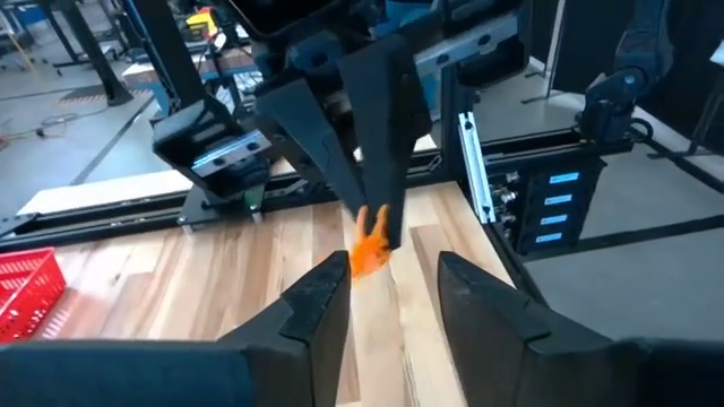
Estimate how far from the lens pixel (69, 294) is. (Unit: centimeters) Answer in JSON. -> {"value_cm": 47.6}
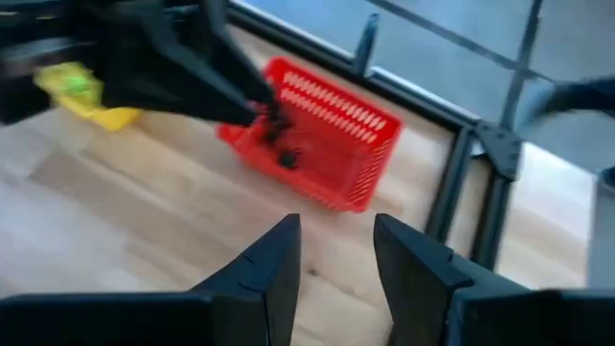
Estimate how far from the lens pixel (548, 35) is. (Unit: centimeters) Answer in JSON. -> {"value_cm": 180.6}
